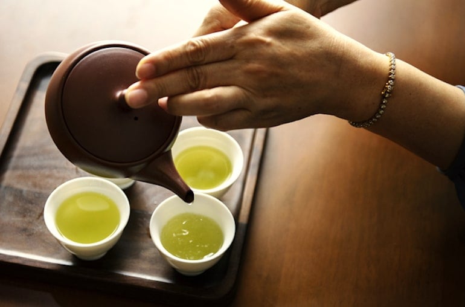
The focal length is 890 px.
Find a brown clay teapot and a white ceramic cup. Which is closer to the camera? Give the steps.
Brown clay teapot: pixel (110, 118), depth ≈ 62.3 cm
White ceramic cup: pixel (81, 188), depth ≈ 72.9 cm
Compare the depths: 62.3 < 72.9
Closer: brown clay teapot
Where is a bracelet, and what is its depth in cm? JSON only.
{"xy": [383, 95], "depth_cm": 70.1}
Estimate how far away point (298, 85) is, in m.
0.665
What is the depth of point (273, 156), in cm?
80.1
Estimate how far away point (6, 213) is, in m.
0.734
